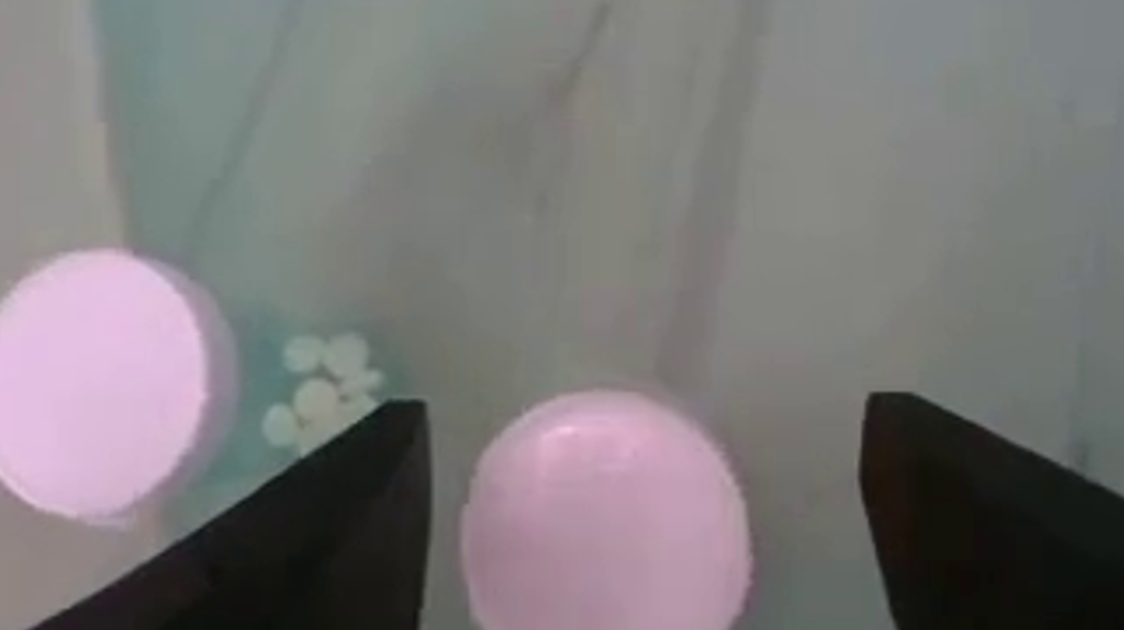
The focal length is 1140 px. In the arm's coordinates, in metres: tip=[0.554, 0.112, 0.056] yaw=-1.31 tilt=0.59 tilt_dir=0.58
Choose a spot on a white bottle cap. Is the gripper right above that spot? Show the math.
White bottle cap: at (607, 537)
Going straight down, the gripper lands at: (640, 447)
Gap right in the picture ≈ -0.001 m
Gap up in the picture ≈ -0.008 m
Picture right, in the arm's axes = (cos(yaw), sin(yaw)) = (cos(-1.31), sin(-1.31)) = (0.258, -0.966)
Picture up, in the arm's axes = (-sin(yaw), cos(yaw)) = (0.966, 0.258)
Move = gap right × picture right + gap up × picture up = -0.001 × (0.258, -0.966) + (-0.008) × (0.966, 0.258) = (-0.008, -0.001) m
Target = tip + move = (0.554, 0.112) + (-0.008, -0.001) = (0.546, 0.111) m
Distance to move = √((-0.008)² + (-0.001)²) = 0.008 m
Lined up (within 0.02 m)? 0.008 < 0.02, so yes
